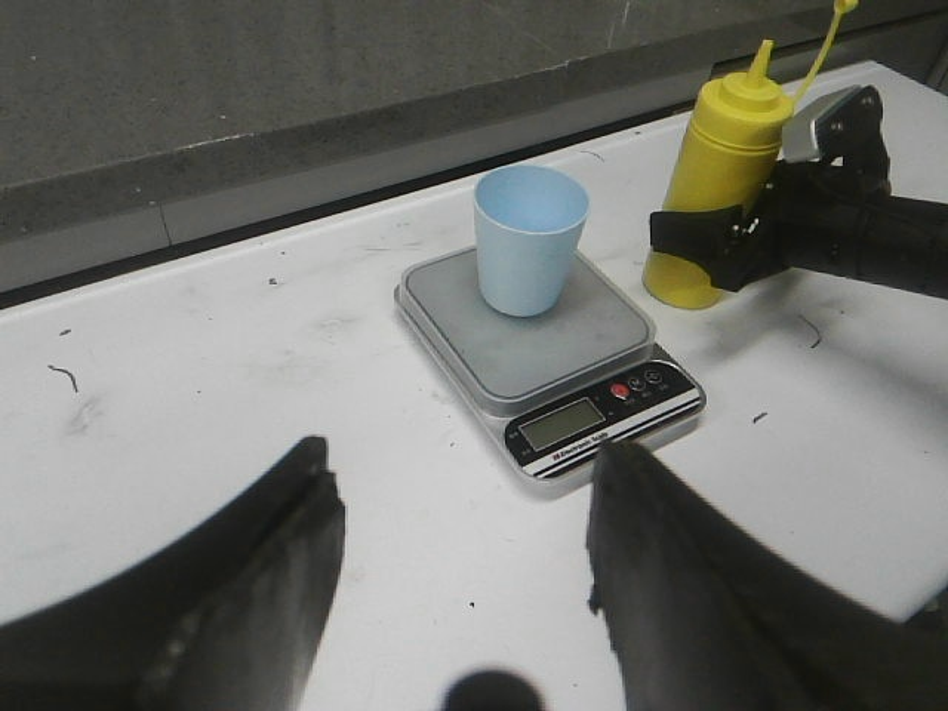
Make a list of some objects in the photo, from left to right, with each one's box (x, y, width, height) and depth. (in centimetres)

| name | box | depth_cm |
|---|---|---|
| digital kitchen scale | [395, 247, 310, 240] | 47.0 |
| light blue cup | [474, 164, 116, 153] | 50.3 |

